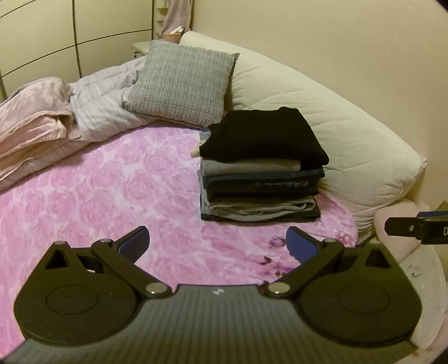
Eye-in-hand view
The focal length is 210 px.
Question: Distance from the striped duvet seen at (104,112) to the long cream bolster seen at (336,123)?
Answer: ~87.0 cm

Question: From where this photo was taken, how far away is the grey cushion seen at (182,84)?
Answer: ~78.6 cm

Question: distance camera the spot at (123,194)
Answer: ~61.2 cm

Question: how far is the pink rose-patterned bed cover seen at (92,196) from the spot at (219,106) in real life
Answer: ~59.6 cm

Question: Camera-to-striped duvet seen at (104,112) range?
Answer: ~73.2 cm

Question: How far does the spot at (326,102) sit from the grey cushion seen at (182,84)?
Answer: ~55.9 cm

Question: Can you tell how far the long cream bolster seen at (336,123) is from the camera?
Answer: ~58.6 cm

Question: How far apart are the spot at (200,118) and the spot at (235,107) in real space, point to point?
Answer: ~18.8 cm

